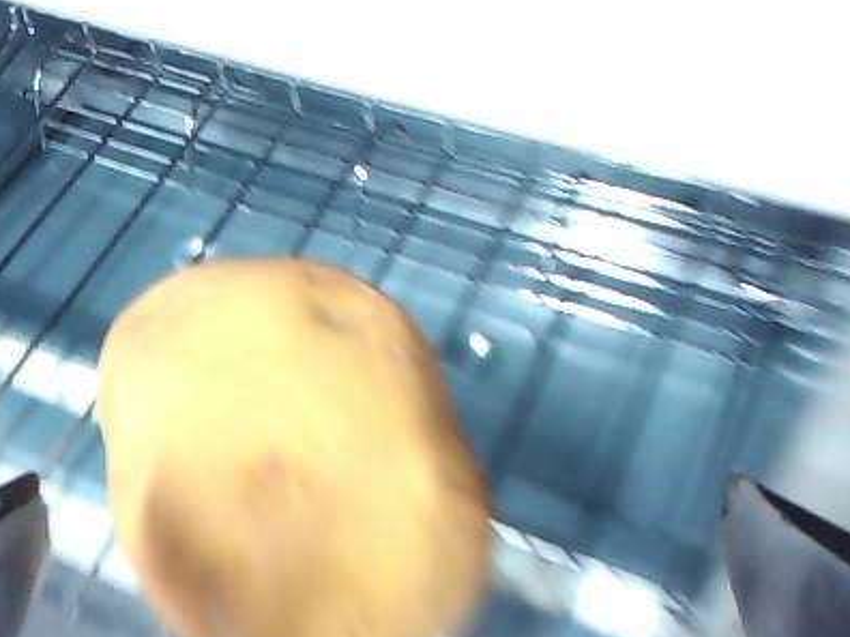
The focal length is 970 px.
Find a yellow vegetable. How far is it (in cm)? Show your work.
Pixel: (297, 487)
Endpoints: (125, 548), (453, 415)
Apparent span = sqrt((453 - 125)^2 + (548 - 415)^2) = 354 px
Physical span: about 5.7 cm
Distance from the camera = focal length * physical span / apparent span = 970 * 5.7 / 354 = 15.6 cm
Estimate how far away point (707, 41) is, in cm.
9.1
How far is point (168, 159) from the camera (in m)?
0.345
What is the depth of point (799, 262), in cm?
30.3
